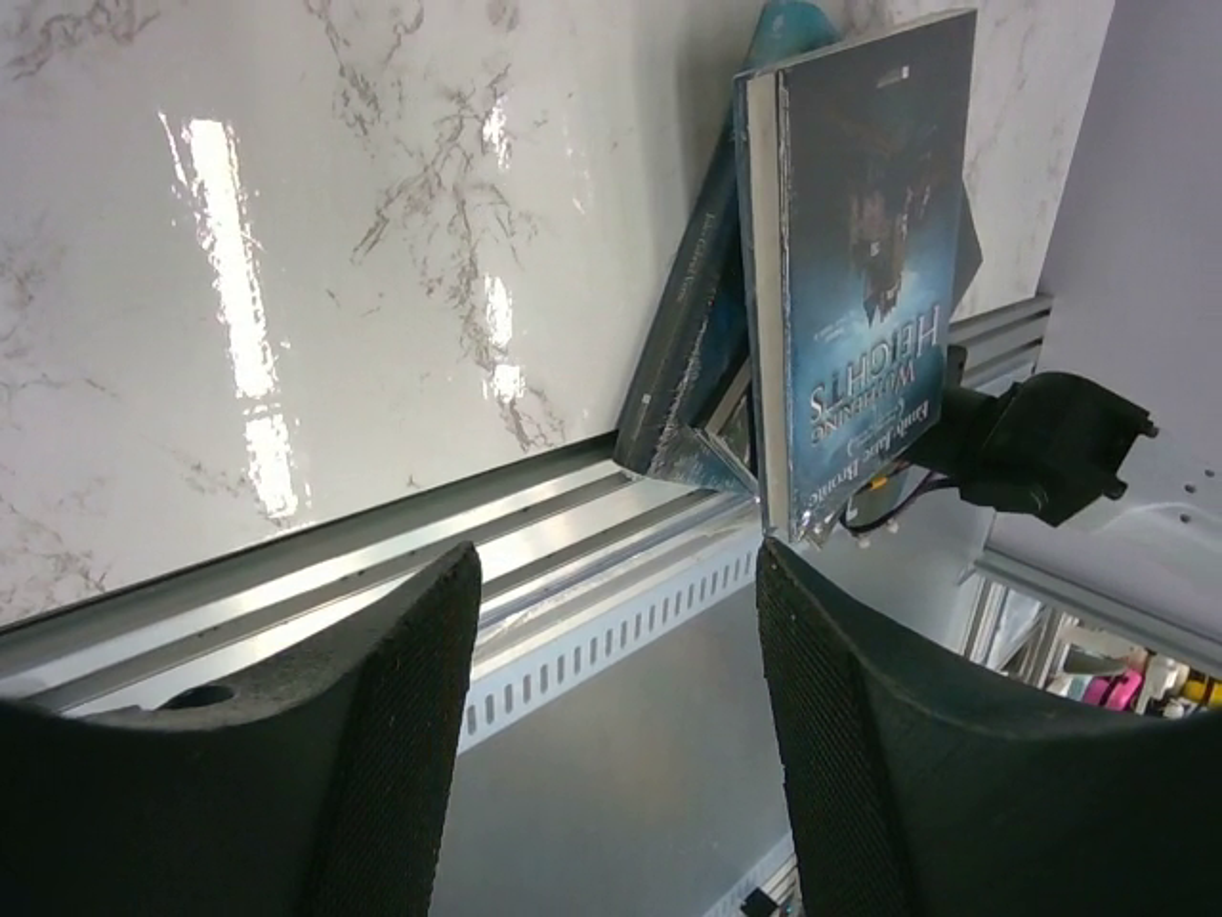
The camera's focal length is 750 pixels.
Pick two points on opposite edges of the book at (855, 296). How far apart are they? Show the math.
Physical span: about 21.3 cm
Endpoints: (855, 41), (855, 488)
Span in the image = 488 - 41 = 447 px
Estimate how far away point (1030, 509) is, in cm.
45.4
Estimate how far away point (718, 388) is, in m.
0.352
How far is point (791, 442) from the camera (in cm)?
34.2
